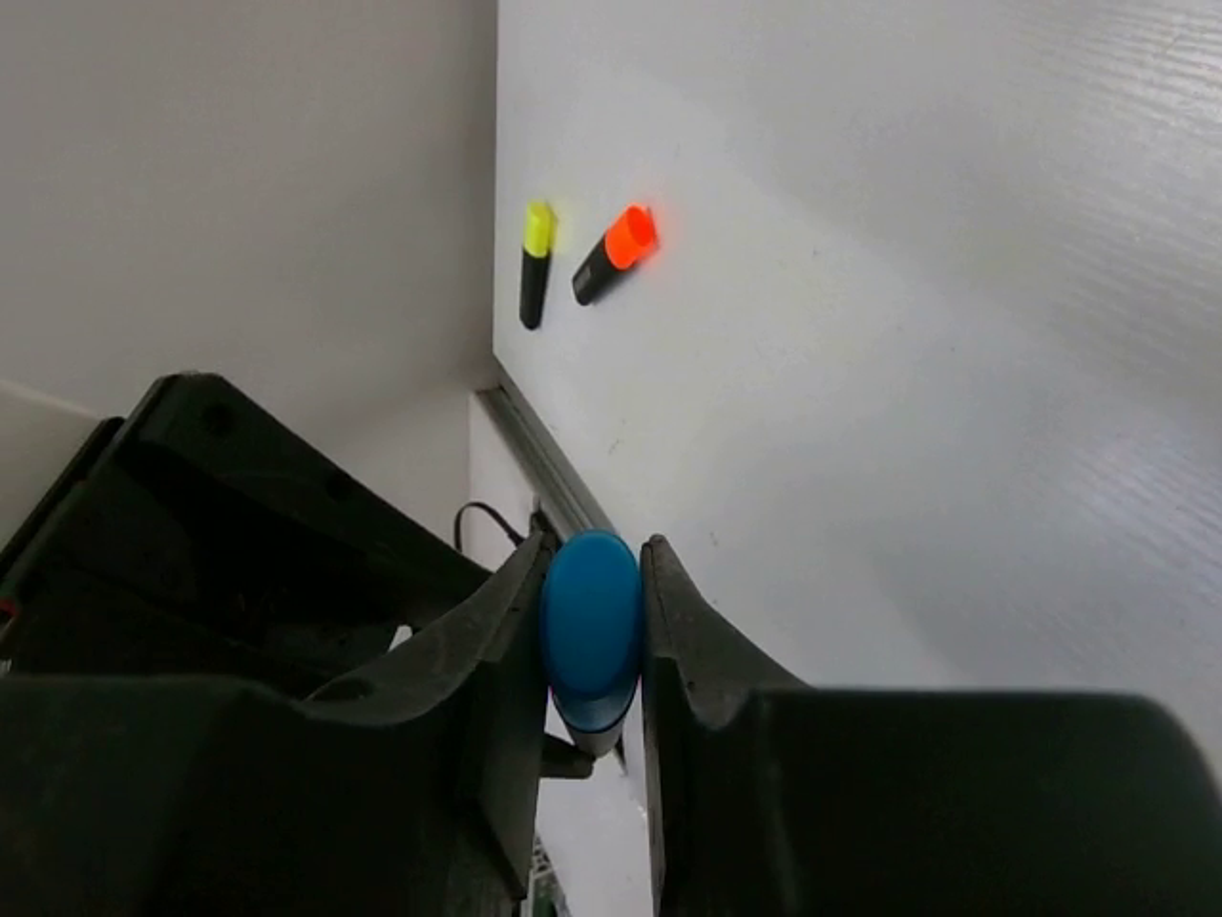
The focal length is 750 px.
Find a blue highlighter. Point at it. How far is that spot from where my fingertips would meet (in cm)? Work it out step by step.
Where the fingertips would meet: at (598, 549), depth ~ 14.9 cm
Blue highlighter: at (592, 612), depth ~ 10.0 cm
Forward = object depth - fingertip depth = 10.0 - 14.9 = -4.9 cm
Right of the fingertips ~ 0.1 cm
Down from the fingertips ~ 0.2 cm
Total distance = sqrt(forward**2 + right**2 + down**2) = sqrt((-4.9)**2 + 0.1**2 + 0.2**2) = 4.9 cm
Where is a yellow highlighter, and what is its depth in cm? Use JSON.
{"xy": [541, 220], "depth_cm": 54.5}
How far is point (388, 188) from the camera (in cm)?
66.0
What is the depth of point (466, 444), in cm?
86.3
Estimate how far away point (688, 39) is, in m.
0.365
